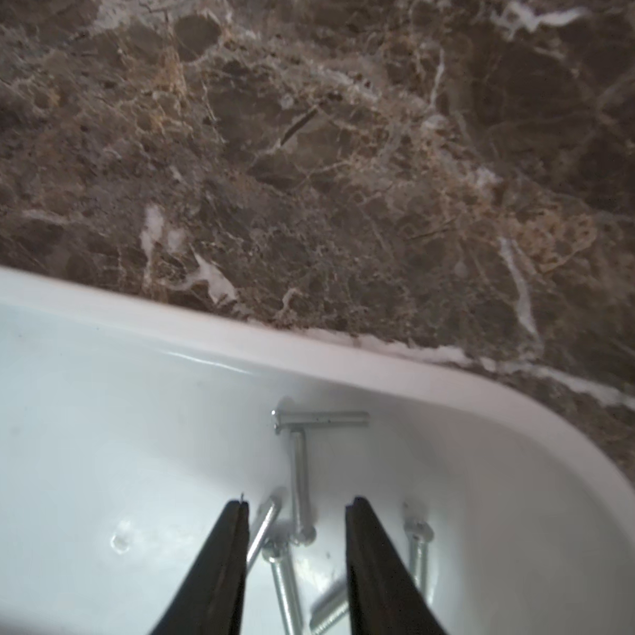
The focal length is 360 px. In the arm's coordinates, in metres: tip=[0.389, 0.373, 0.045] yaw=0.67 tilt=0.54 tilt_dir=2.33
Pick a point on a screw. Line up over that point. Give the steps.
Screw: pixel (416, 527)
Spot straight below the gripper: (297, 482)
Error right in the picture ~ 0.041 m
Error up in the picture ~ -0.014 m
Picture right, in the arm's axes = (cos(yaw), sin(yaw)) = (cos(0.67), sin(0.67)) = (0.784, 0.621)
Picture up, in the arm's axes = (-sin(yaw), cos(yaw)) = (-0.621, 0.784)
Move = error right * picture right + error up * picture up = 0.041 * (0.784, 0.621) + (-0.014) * (-0.621, 0.784) = (0.041, 0.014) m
Target = tip + move = (0.389, 0.373) + (0.041, 0.014) = (0.430, 0.387) m
Length of the move = sqrt(0.041**2 + 0.014**2) = 0.043 m
Already lined up (within 0.02 m)? 0.043 >= 0.02, so no
